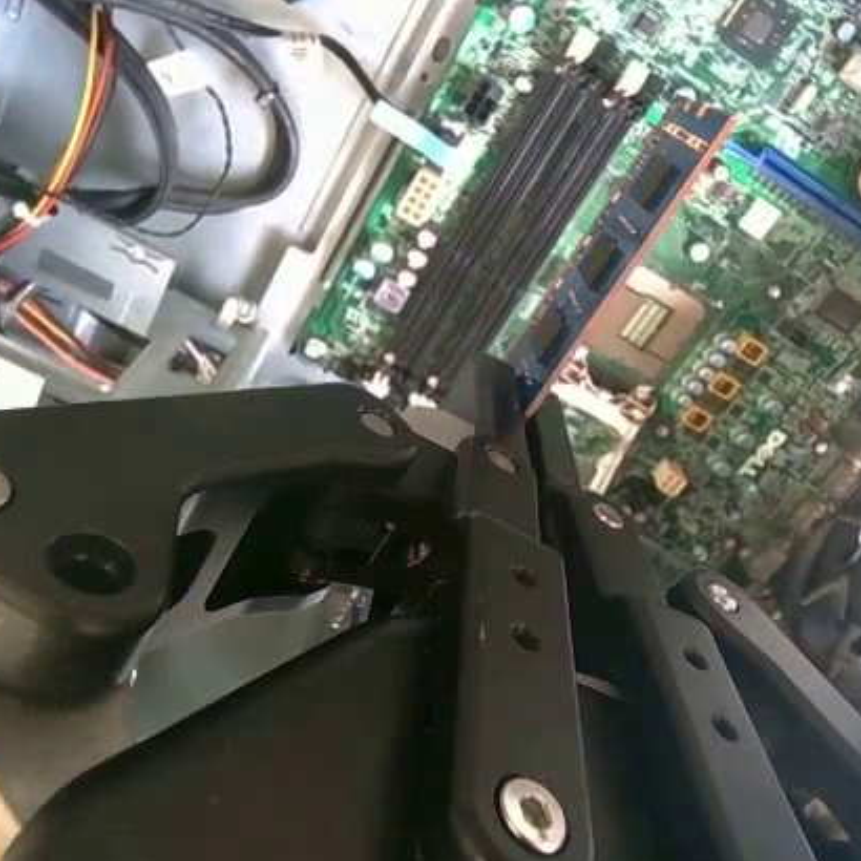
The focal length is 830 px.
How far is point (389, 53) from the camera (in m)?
0.308
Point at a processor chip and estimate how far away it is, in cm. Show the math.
Pixel: (761, 19)
Opposite edges: (733, 6), (786, 43)
Size in pixels = √((786 − 733)² + (43 − 6)²) = 65 px
Physical size ≈ 2.3 cm
Distance = focal length × physical size / size in pixels = 830 × 2.3 / 65 = 29.4 cm
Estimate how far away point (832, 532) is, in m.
0.327
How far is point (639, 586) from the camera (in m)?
0.106
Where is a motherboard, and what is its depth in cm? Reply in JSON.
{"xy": [771, 330], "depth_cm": 34.6}
